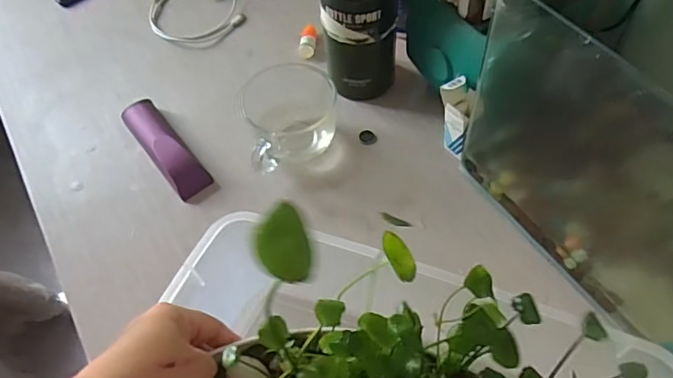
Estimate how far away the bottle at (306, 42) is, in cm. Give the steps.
Edges: (311, 24), (305, 59)
Actual size: about 4.9 cm
Size in pixels = sqrt((311 - 305)^2 + (59 - 24)^2) = 36 px
Focal length: about 530 px
Distance = focal length * actual size / size in pixels = 530 * 4.9 / 36 = 72.1 cm
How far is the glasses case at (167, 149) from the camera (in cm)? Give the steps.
Edges: (130, 104), (200, 192)
Actual size: about 13.4 cm
Size in pixels = sqrt((200 - 130)^2 + (192 - 104)^2) = 112 px
Distance = focal length * actual size / size in pixels = 530 * 13.4 / 112 = 63.4 cm
